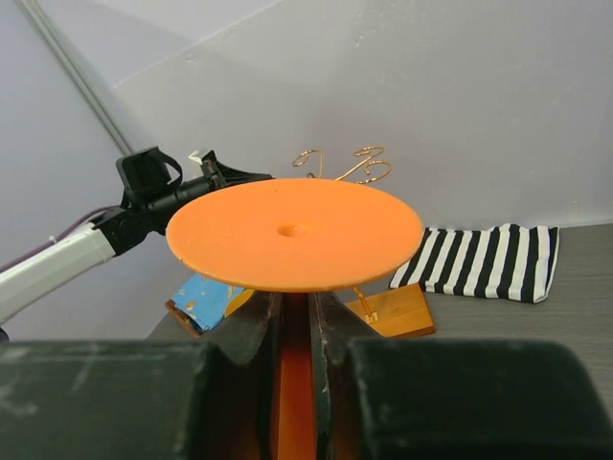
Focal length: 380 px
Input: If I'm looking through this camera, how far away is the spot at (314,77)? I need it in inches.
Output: 30.6 in
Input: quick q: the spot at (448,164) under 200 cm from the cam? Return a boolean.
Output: true
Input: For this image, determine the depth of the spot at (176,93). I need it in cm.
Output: 92.9 cm
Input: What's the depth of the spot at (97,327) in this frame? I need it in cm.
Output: 98.4 cm
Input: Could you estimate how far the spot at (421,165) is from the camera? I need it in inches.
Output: 31.8 in
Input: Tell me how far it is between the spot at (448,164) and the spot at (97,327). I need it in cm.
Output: 95.4 cm
